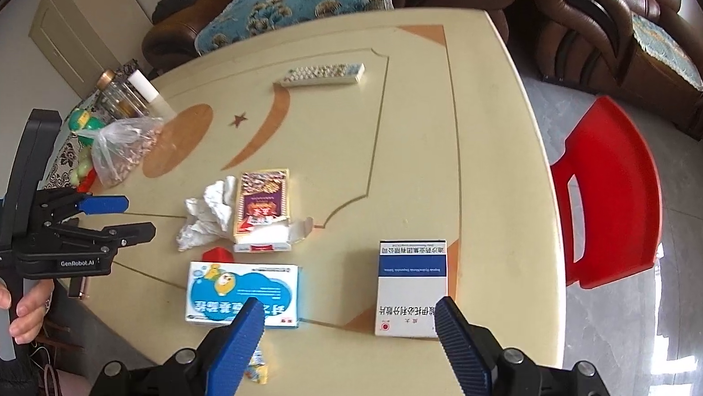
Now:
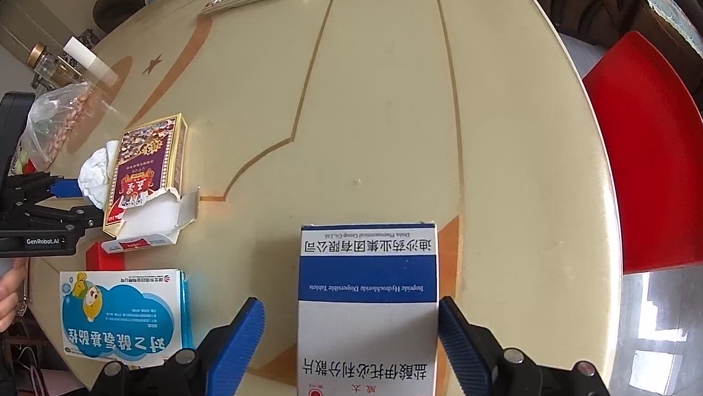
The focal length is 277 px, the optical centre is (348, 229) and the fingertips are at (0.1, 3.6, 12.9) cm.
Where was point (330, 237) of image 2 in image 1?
[395, 246]
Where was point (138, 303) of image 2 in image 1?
[265, 284]
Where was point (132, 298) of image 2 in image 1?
[261, 281]
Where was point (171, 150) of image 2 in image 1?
[286, 192]
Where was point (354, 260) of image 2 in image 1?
[407, 257]
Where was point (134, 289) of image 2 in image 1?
[263, 276]
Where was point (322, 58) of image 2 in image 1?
[381, 141]
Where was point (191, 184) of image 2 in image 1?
[298, 216]
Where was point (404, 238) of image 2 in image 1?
[431, 247]
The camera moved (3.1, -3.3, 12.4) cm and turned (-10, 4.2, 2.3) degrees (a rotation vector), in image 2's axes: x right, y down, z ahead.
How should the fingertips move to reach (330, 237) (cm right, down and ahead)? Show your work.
In image 1: (395, 246)
Lens distortion: small
Corrected for the turn = (395, 246) rotated by (10, -4.2, -2.3) degrees = (374, 196)
Shift in x = 374 - 330 = 44 px
Pixels from centre = 374 - 348 = 26 px
Depth = (focal length × move right - pixels from centre × move ahead) / shift = (277 × 3.1 - 26 × 12.4) / 44 = (858.7 - 322.4) / 44 = 536.3 / 44 = 12.2 cm
Right of the camera = (x - centre x) × depth / focal length = (330 - 348) × 12.2 / 277 = -0.8 cm
Down from the camera = (y - centre y) × depth / focal length = (237 - 229) × 12.2 / 277 = 0.4 cm
From the fingertips = (right, down, depth) - fingertips = (-0.8, 0.4, 12.2) - (0.1, 3.6, 12.9) = (-0.9, -3.2, -0.7) cm
Would closing now pinch that exact spot? no
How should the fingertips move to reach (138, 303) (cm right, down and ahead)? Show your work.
In image 1: (265, 284)
Lens distortion: too large to triangulate
Estimated depth ≈ 12.7 cm
Right of the camera ≈ -12.7 cm
Down from the camera ≈ 4.5 cm
From the fingertips = (right, down, depth) - fingertips = (-12.7, 4.5, 12.7) - (0.1, 3.6, 12.9) = (-12.8, 0.9, -0.2) cm
Would closing now pinch that exact spot? no
